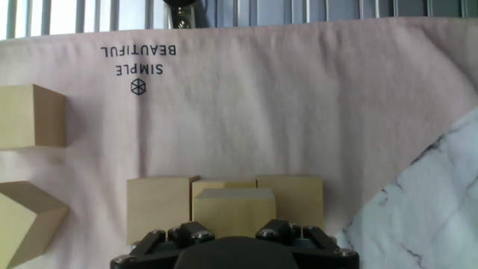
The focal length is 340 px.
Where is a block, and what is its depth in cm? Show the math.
Location: (32, 104)
Endpoints: (31, 84), (33, 146)
Apparent size = sqrt((33 - 31)^2 + (146 - 84)^2) = 62 px
Physical size: about 6.0 cm
Depth = focal length * physical size / apparent size = 340 * 6.0 / 62 = 32.9 cm
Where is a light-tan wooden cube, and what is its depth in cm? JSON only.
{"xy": [296, 189], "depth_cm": 31.4}
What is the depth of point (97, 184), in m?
0.37
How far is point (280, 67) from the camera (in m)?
0.38
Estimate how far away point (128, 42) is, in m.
0.38
